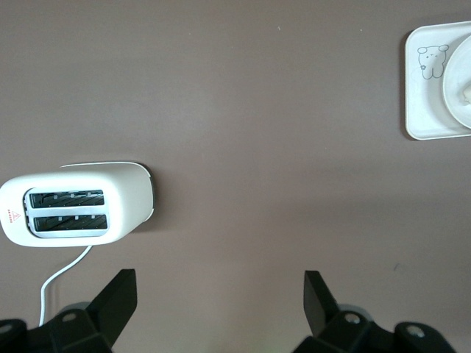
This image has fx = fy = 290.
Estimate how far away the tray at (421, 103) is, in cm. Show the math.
True size: about 22.1 cm
Opposite edges: (437, 25), (437, 138)
Apparent size = 138 - 25 = 113 px
Depth = focal length * true size / apparent size = 290 * 22.1 / 113 = 56.7 cm
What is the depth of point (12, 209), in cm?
47.7
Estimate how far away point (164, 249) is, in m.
0.652
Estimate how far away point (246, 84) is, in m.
0.591
